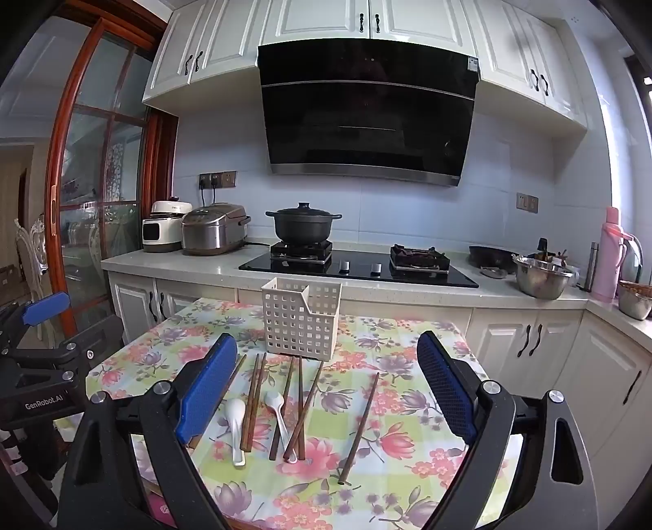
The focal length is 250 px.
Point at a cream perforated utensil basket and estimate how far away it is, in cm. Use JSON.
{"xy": [302, 312], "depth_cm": 46.7}
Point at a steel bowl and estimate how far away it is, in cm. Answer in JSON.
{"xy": [544, 280], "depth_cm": 58.4}
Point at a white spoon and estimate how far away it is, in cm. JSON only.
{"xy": [236, 407], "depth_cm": 32.2}
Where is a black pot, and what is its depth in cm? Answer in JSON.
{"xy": [304, 225], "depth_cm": 89.1}
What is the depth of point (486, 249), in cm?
106.5
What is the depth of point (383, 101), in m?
0.83
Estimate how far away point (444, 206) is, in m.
1.14
